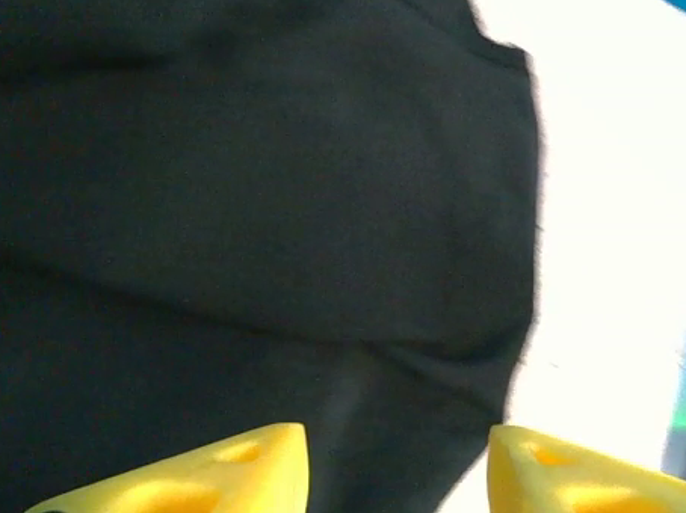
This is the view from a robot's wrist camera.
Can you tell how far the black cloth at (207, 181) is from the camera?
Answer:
Somewhere near 24.7 cm.
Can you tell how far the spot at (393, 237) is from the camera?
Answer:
Somewhere near 26.0 cm.
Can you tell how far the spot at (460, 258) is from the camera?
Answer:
Somewhere near 26.7 cm.
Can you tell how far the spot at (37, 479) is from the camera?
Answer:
Somewhere near 19.6 cm.
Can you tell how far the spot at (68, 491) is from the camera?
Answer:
Somewhere near 19.5 cm.
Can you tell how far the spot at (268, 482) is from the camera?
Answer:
Somewhere near 7.4 cm.
